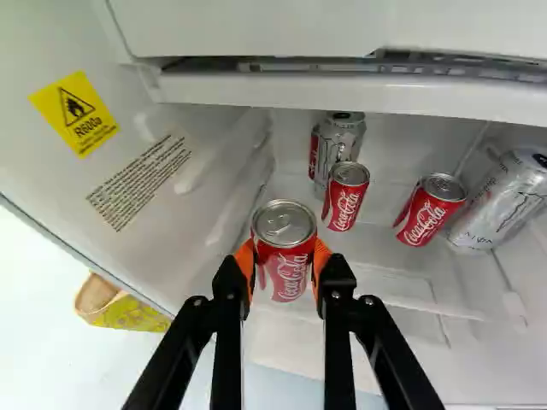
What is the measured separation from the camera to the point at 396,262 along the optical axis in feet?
1.527

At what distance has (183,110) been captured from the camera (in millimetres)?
167

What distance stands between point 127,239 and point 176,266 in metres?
0.063

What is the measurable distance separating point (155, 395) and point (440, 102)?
184mm

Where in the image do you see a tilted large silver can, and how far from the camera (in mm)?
(503, 202), 228 mm

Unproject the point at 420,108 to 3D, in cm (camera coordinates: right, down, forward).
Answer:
(7.3, -5.6, 10.6)

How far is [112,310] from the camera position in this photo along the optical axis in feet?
1.463

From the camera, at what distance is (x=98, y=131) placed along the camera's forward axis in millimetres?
108

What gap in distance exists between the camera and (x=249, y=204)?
1.166ft

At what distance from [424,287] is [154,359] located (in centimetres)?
50.0

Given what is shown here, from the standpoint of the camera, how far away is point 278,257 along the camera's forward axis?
15.7 cm

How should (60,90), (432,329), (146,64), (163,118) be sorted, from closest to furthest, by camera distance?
(60,90) < (146,64) < (163,118) < (432,329)

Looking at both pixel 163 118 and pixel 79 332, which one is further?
pixel 79 332

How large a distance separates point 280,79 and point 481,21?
0.084 meters

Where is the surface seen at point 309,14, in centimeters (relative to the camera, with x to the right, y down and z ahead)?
(1.1, -8.2, 8.2)

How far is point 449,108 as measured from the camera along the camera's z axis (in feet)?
0.338

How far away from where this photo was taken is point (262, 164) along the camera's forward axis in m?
0.386

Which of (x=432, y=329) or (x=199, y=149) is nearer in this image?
(x=199, y=149)

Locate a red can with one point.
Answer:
(288,257)
